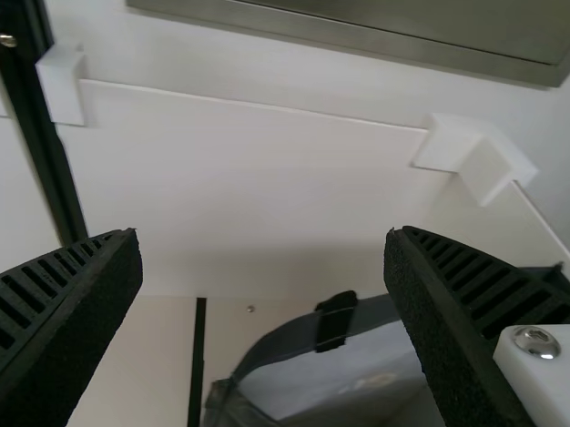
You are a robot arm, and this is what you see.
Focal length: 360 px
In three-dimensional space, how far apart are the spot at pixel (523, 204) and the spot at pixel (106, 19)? 54.9 centimeters
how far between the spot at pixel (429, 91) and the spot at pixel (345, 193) 24.5 centimeters
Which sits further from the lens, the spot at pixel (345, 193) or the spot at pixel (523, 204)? the spot at pixel (345, 193)
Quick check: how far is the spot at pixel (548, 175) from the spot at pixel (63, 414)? 91.6 centimeters
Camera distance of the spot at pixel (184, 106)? 38.1 centimeters
